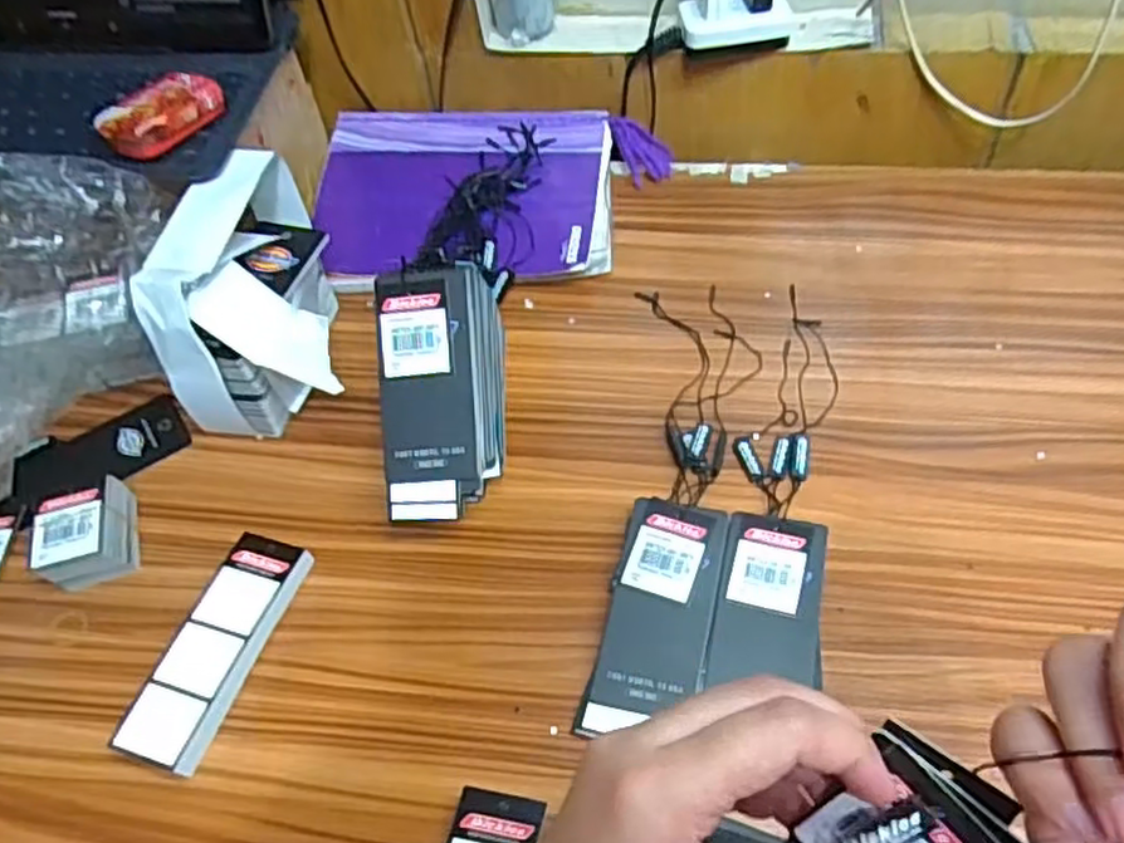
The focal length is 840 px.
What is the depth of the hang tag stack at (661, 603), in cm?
41.5
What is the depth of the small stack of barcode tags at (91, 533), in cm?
45.6
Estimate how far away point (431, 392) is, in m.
0.430
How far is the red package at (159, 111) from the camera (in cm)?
48.3
